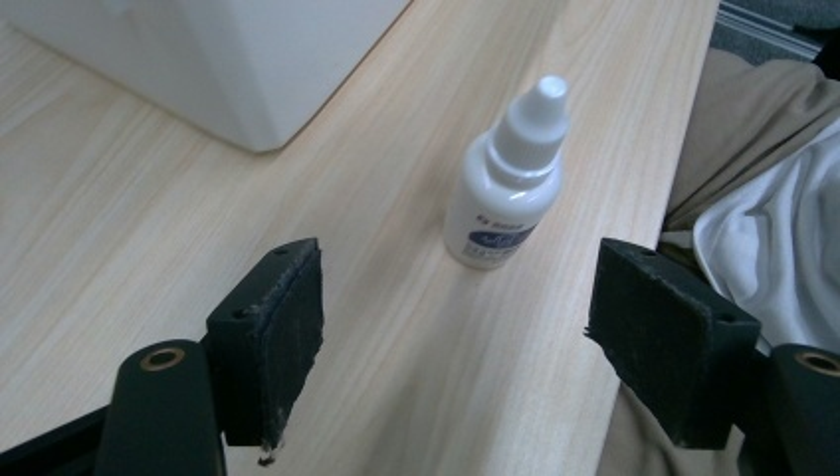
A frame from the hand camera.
Looking at the ribbed cap at (529, 133), how wide is it, in cm?
=> 1.5
What's the end-to-end length of the ribbed cap at (529, 133), in cm?
=> 2.4
what's the real distance the small bottle at (506, 193) to the ribbed cap at (529, 133)
I need it in cm.
=> 2.2
From where this photo was taken, how far away is the small bottle at (506, 193), in cm?
=> 12.1
